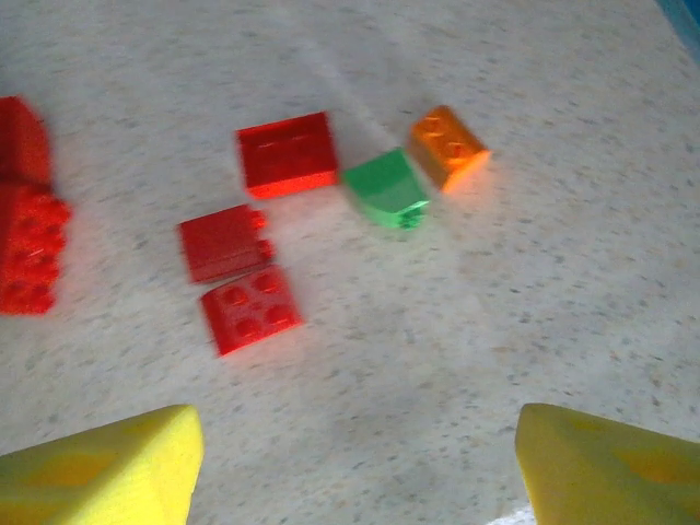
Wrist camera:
If a printer prints this photo starting from its top edge, which of the long red lego at column 224, row 246 or the orange lego at column 448, row 152 gets printed first?
A: the orange lego
B: the long red lego
Answer: A: the orange lego
If the arm reached for the image centre instead of the long red lego at column 224, row 246, which way would it need to shift to reach the long red lego at column 224, row 246, left or right?
A: right
B: left
Answer: B: left
Cropping away the half of the image without the long red lego at column 224, row 246, which half would be kept, right or left?
A: left
B: right
Answer: A: left
